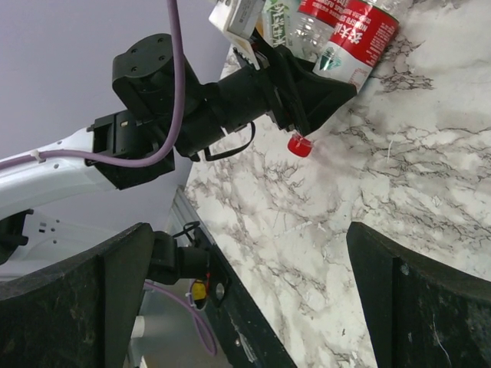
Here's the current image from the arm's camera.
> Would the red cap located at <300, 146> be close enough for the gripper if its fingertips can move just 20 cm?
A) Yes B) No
B)
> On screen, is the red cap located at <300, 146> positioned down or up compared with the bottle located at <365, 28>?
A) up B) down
B)
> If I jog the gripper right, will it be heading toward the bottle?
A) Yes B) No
A)
